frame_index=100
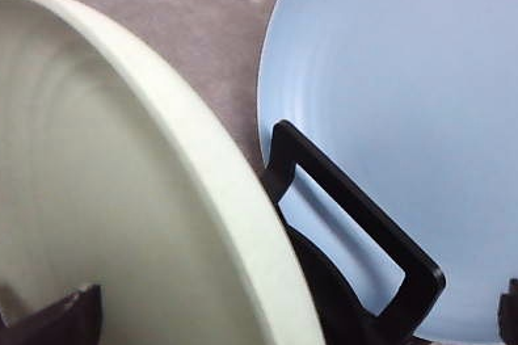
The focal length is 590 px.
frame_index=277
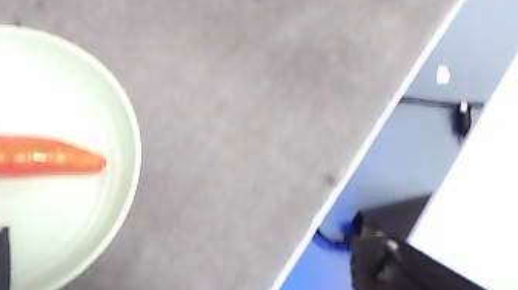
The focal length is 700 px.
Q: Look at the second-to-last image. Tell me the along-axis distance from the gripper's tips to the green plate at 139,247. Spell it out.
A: five centimetres
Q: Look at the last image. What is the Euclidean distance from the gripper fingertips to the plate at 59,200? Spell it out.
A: thirty-one centimetres
